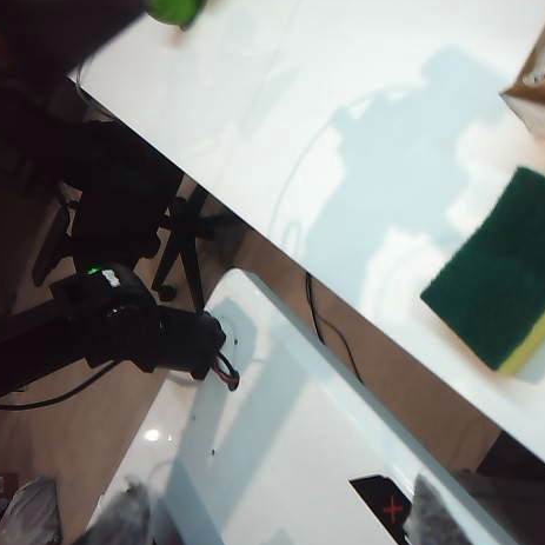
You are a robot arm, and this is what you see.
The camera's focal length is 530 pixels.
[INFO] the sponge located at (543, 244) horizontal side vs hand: right
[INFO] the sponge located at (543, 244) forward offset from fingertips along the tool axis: 201mm
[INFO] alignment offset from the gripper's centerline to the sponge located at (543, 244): 120mm to the right and 57mm down
